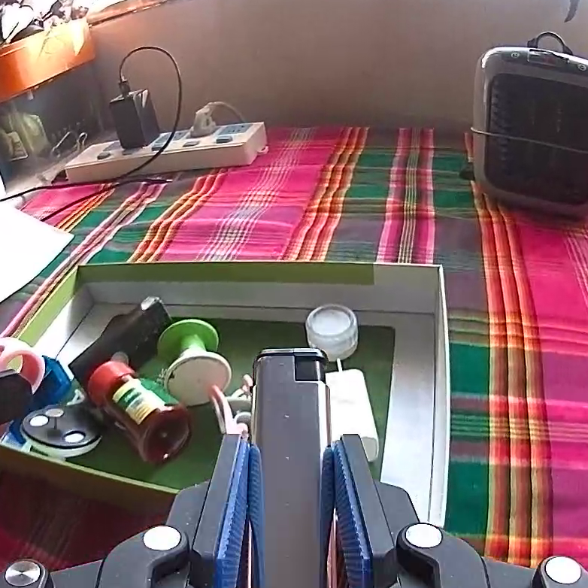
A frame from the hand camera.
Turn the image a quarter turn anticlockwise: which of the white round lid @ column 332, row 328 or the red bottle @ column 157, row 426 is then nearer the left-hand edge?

the white round lid

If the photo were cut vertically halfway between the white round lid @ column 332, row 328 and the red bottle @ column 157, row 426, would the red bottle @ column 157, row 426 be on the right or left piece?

left

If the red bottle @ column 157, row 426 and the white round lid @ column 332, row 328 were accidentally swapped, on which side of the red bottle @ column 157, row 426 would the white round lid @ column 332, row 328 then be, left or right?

left

